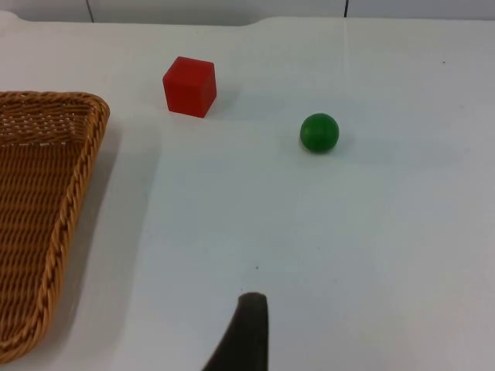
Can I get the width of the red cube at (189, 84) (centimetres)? 6.7
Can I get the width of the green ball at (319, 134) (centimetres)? 4.2
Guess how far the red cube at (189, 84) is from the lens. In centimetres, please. 54.6
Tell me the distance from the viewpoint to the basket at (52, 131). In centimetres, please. 53.3
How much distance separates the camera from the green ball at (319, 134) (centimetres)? 51.4
